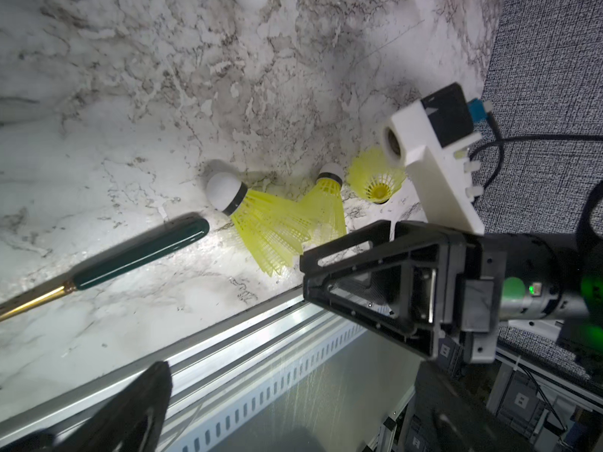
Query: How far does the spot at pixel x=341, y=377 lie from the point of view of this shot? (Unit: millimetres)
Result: 424
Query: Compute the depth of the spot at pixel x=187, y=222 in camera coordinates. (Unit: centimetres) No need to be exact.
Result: 18
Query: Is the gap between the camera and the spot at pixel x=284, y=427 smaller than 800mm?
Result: yes
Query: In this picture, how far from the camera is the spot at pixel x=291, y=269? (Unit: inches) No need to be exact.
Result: 11
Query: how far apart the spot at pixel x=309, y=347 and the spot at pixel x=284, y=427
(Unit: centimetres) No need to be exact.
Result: 11
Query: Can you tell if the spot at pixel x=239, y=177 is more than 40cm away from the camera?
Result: no
